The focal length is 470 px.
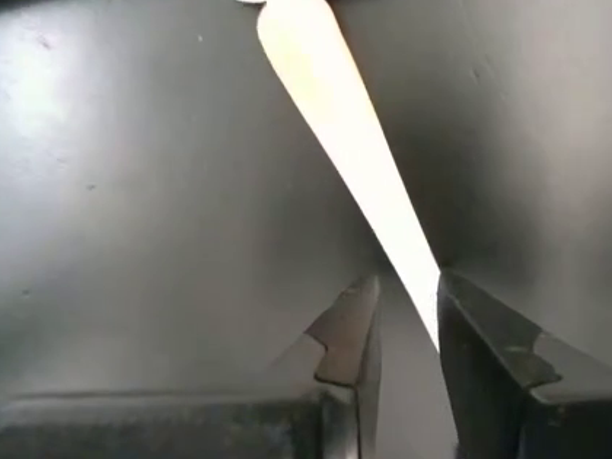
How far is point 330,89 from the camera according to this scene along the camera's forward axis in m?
0.12

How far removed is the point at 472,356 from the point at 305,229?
0.06 metres

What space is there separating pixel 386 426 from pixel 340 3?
11.3cm

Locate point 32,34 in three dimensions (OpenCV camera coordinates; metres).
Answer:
(-0.075, -0.054, 0.137)

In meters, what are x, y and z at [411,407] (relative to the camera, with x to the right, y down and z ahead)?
(0.030, 0.050, 0.130)

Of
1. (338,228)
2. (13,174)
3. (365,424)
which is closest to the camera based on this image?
(365,424)

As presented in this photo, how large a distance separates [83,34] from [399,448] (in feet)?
0.47

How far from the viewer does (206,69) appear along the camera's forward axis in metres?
0.13

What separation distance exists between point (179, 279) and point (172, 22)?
0.229 ft

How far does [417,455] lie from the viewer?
0.434 feet

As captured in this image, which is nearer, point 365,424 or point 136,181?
point 365,424

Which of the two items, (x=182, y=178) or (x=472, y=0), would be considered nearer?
(x=472, y=0)

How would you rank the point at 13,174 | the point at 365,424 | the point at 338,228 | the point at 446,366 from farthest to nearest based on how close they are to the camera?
1. the point at 13,174
2. the point at 338,228
3. the point at 446,366
4. the point at 365,424

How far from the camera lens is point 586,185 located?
10.5 cm

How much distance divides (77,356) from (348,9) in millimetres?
133

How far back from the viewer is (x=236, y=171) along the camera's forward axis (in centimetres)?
12.9

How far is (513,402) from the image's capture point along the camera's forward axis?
0.06 meters

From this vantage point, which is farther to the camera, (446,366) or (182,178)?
(182,178)

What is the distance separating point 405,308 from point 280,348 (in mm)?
39

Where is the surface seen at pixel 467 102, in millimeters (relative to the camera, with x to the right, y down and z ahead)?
(39, -30, 109)

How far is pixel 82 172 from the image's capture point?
0.14 metres

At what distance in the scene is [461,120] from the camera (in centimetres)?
11.0

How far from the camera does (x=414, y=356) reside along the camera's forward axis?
0.13 meters
